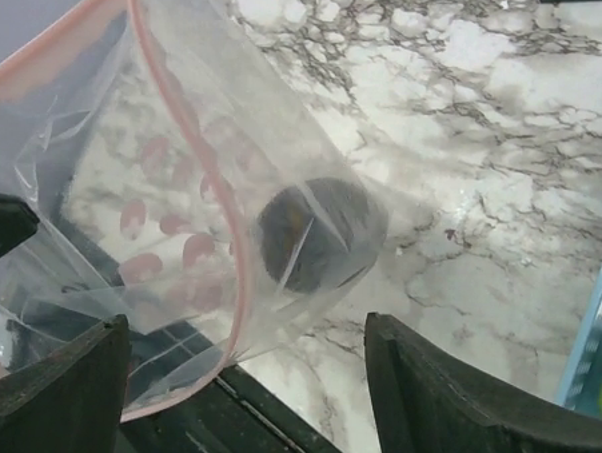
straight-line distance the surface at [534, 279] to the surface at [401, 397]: 32.8 centimeters
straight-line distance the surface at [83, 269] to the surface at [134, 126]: 6.6 centimeters
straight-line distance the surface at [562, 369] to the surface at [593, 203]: 12.2 centimeters
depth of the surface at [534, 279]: 40.0 centimeters
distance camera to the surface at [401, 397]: 11.1 centimeters
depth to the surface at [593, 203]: 39.1 centimeters
